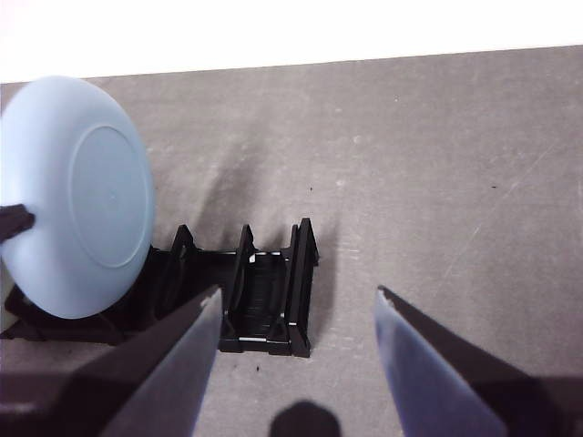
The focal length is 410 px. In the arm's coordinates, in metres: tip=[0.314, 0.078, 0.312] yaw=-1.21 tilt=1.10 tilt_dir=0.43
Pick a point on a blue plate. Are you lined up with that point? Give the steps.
Blue plate: pixel (77, 195)
Spot straight below the gripper: below the image
Error right in the image ≈ -0.178 m
Error up in the image ≈ 0.155 m
Image right, in the arm's axes = (cos(yaw), sin(yaw)) = (cos(-1.21), sin(-1.21)) = (0.353, -0.936)
Image up, in the arm's axes = (-sin(yaw), cos(yaw)) = (0.936, 0.353)
Move = error right × image right + error up × image up = -0.178 × (0.353, -0.936) + 0.155 × (0.936, 0.353) = (0.082, 0.221) m
New position = tip + move = (0.314, 0.078) + (0.082, 0.221) = (0.396, 0.299) m
Distance to move = √(0.082² + 0.221²) = 0.236 m
Lined up (within 0.02 m)? 0.236 ≥ 0.02, so no
